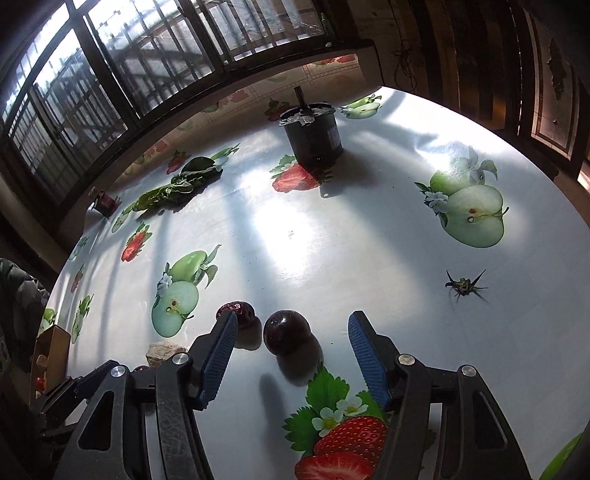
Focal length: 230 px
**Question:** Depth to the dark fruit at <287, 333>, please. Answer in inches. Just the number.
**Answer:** 4.5

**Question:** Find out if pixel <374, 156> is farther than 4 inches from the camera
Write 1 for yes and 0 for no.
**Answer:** 1

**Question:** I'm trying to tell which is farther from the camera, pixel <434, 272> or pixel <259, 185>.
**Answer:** pixel <259, 185>

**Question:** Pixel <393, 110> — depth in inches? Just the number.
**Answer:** 9.7

